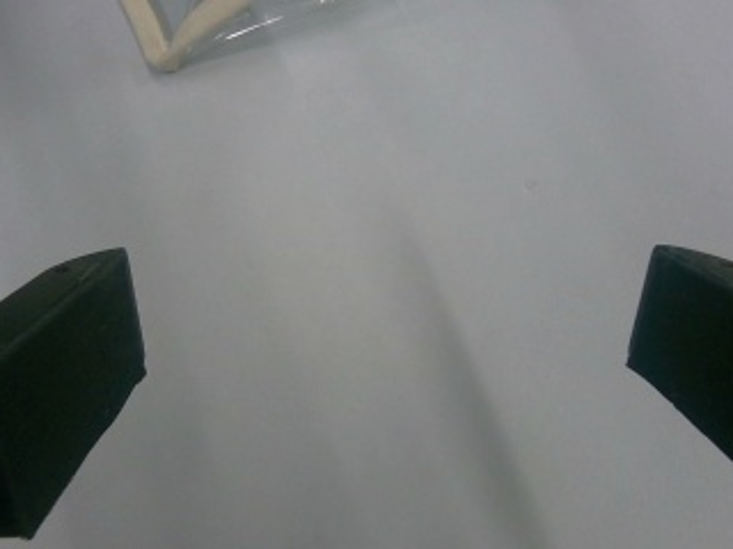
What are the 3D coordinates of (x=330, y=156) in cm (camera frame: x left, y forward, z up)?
(1.4, 19.7, 4.7)

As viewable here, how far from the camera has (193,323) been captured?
182 mm

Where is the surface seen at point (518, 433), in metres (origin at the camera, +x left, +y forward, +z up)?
(-0.052, 0.170, -0.054)

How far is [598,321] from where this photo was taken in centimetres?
17.8

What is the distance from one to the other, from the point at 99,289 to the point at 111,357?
11 mm

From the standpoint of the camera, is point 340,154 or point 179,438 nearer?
point 179,438

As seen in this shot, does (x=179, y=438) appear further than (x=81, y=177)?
No

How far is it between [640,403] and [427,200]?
102 millimetres

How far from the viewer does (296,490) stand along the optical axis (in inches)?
6.60

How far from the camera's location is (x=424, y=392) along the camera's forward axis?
174 mm

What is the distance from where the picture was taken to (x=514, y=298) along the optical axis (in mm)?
181

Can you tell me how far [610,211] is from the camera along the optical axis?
188 millimetres

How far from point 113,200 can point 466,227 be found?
5.47 inches

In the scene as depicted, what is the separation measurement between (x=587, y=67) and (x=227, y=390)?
18.8 centimetres

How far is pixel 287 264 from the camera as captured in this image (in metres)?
0.187

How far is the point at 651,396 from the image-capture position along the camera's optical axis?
17.2 centimetres

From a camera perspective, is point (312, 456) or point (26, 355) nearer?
point (26, 355)

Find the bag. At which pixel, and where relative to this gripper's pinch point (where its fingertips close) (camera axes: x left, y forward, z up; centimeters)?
[163, 46], offset (8.9, 8.9, 10.0)
